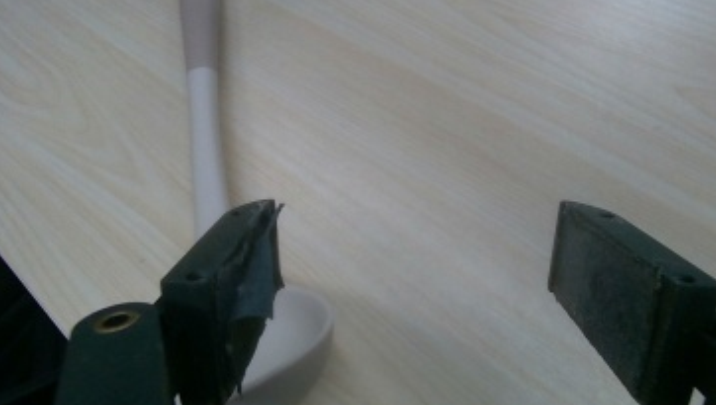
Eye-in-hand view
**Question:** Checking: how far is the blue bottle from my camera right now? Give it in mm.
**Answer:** Not in this picture.

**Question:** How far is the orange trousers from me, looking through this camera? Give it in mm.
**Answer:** Not in this picture.

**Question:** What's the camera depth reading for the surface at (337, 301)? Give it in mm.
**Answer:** 166

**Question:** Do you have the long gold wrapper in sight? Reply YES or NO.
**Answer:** NO.

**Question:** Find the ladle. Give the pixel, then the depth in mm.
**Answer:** (216, 172), 183mm

